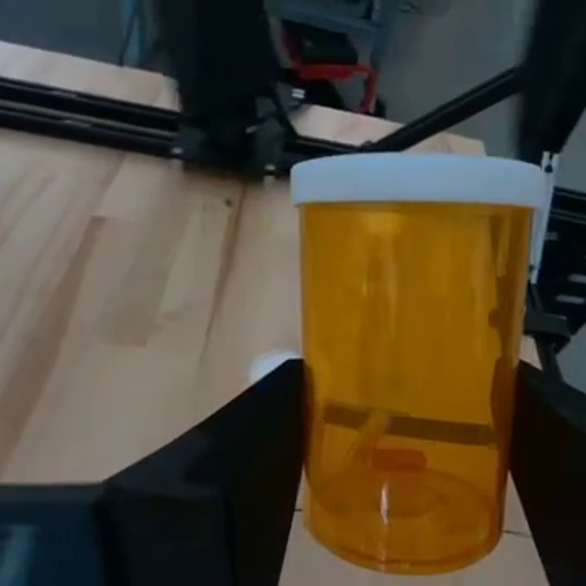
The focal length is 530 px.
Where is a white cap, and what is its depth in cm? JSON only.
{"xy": [378, 176], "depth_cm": 8.1}
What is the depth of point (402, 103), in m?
2.549
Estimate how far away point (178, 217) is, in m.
0.569
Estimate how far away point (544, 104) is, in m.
0.556
